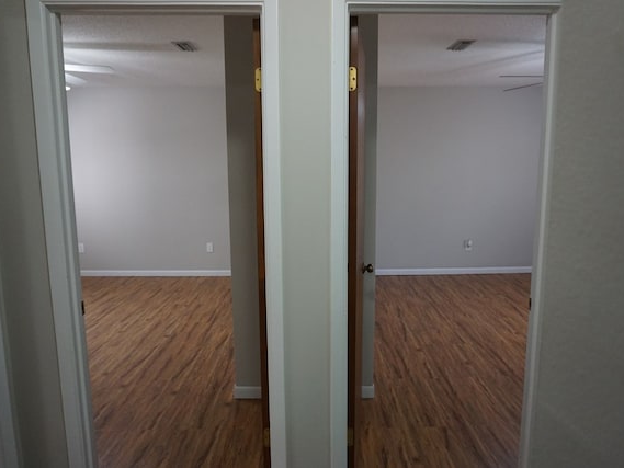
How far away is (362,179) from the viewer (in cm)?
203

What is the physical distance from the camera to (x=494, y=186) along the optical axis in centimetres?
579

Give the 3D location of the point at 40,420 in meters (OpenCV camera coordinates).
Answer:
(-1.11, 0.76, 1.88)

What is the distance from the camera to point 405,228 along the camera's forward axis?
5.86m

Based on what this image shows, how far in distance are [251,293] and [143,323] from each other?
6.29ft

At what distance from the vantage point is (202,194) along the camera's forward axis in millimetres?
5819

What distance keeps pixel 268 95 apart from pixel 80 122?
4889mm

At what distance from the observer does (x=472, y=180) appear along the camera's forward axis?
577 cm

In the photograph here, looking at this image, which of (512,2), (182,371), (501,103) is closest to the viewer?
(512,2)

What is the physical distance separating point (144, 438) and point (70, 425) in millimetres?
796

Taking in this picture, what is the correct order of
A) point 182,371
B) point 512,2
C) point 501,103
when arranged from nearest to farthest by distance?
1. point 512,2
2. point 182,371
3. point 501,103

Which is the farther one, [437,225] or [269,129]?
[437,225]

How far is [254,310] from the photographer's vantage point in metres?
2.90

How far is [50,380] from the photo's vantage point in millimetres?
1860

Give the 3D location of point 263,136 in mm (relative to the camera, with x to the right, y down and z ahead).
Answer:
(-182, -370, 1732)

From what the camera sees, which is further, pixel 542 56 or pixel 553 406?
pixel 542 56

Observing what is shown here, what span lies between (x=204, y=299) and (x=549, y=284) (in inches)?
153

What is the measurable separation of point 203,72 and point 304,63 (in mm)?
3300

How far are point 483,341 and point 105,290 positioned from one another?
4164 millimetres

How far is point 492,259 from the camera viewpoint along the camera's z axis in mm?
5961

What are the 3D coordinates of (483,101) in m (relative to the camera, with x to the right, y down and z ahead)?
(2.12, -1.64, 5.62)

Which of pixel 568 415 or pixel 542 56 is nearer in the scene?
pixel 568 415

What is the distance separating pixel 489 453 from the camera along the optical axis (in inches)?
94.0
